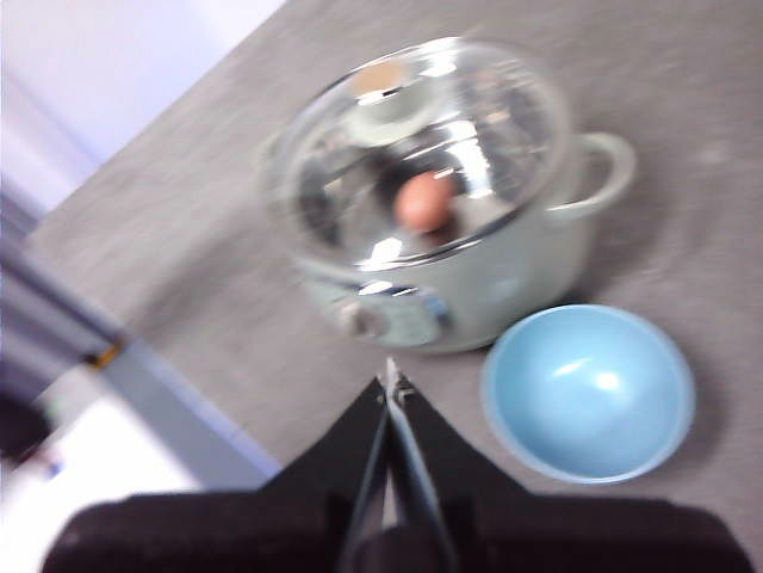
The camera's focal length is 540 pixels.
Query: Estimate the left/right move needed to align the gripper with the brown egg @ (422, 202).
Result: 0.026 m to the right
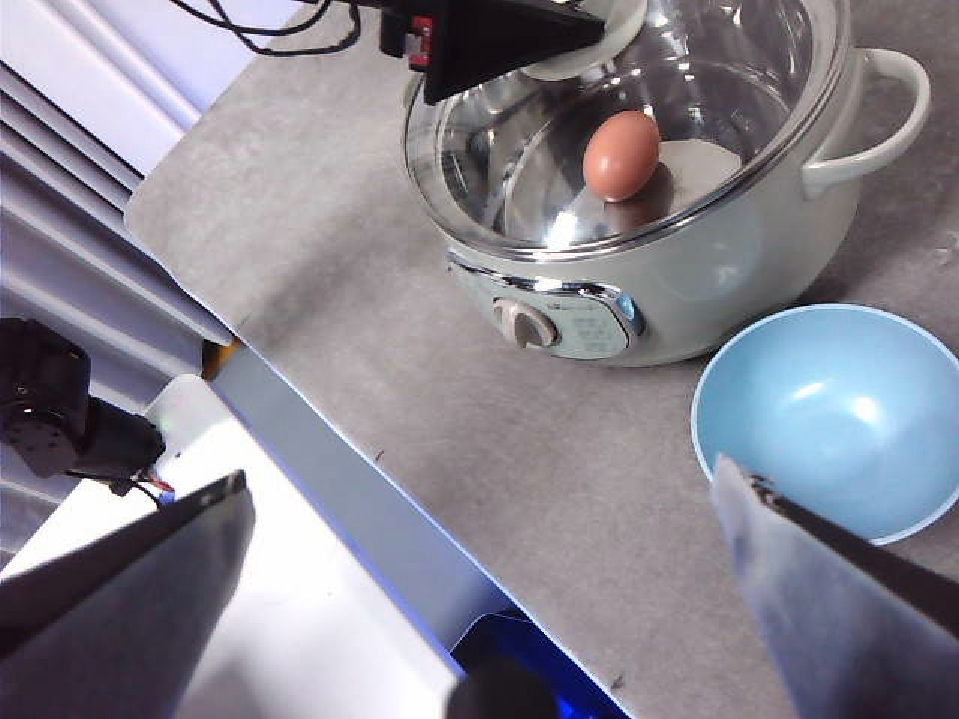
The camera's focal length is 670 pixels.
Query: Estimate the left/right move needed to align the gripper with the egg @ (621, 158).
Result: 0.077 m to the right
